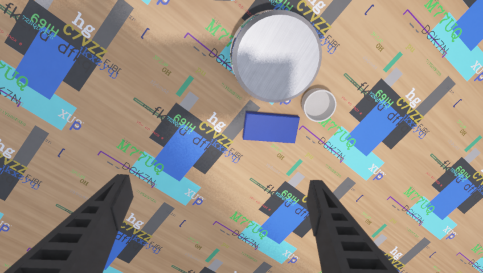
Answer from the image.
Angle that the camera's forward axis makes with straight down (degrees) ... 22
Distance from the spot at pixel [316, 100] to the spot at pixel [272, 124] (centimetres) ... 5.4
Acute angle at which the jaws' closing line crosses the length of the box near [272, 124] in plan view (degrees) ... 5
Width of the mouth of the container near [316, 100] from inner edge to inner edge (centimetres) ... 3.2
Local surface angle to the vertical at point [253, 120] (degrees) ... 90
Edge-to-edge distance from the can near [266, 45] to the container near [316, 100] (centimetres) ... 1.2
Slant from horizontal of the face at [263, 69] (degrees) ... 0
